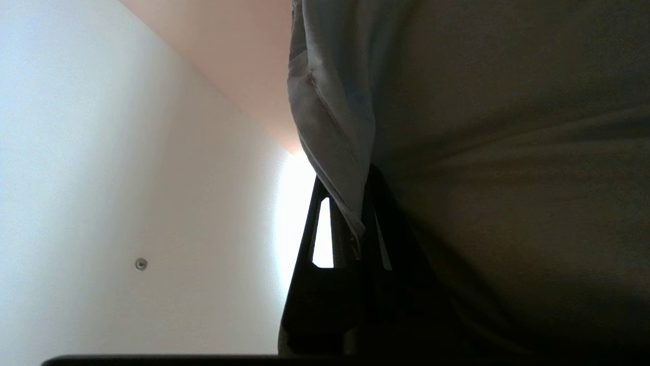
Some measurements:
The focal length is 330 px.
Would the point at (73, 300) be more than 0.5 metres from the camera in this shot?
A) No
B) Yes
B
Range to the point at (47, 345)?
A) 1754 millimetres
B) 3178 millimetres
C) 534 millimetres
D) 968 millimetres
D
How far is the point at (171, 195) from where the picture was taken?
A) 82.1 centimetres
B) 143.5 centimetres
B
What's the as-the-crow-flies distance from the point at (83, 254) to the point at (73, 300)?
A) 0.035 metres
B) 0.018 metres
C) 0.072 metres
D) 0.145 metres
D
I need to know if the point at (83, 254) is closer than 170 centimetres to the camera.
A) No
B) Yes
B
